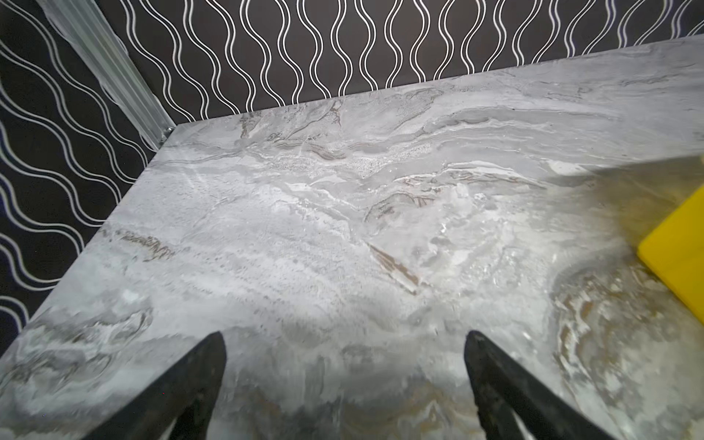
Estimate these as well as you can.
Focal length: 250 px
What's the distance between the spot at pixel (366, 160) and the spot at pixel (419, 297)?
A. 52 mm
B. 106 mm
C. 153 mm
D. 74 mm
C.
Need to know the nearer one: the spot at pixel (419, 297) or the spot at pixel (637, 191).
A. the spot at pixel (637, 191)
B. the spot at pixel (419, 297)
B.
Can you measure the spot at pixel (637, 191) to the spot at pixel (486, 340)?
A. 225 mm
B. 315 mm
A.
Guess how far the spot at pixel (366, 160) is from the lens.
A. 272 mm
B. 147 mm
A.
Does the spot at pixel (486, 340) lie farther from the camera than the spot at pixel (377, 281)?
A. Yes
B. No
B.
